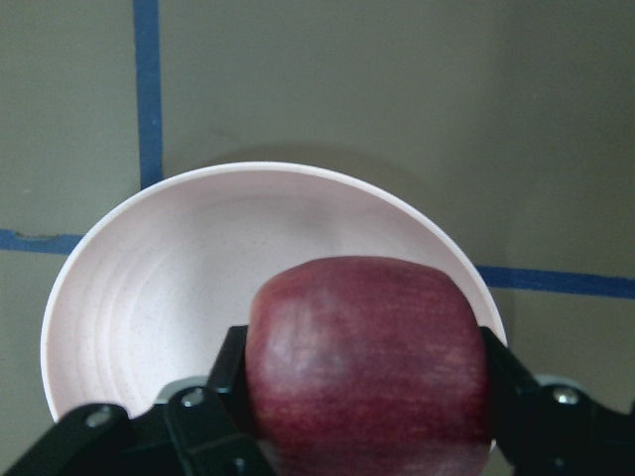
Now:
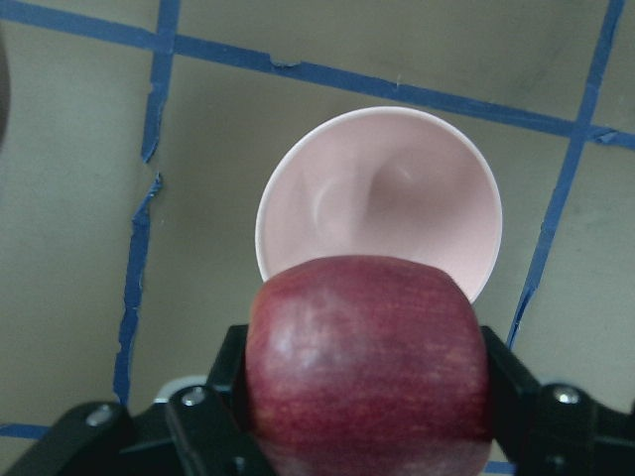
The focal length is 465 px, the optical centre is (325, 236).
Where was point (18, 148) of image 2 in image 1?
hidden
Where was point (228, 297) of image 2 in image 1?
out of view
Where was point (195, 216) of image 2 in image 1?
out of view
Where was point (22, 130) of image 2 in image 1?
hidden
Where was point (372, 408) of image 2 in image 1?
moved
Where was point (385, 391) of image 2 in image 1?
moved
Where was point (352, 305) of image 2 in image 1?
moved
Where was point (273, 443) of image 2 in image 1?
moved
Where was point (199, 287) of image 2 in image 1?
out of view
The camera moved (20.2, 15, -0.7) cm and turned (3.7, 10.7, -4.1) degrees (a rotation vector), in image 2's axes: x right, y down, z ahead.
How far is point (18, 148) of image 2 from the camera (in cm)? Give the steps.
Same point in image 1: hidden, so can't triangulate
Estimated depth ≈ 24.2 cm
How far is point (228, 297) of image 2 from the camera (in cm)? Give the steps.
Same point in image 1: out of view, so can't triangulate
Estimated depth ≈ 27.6 cm
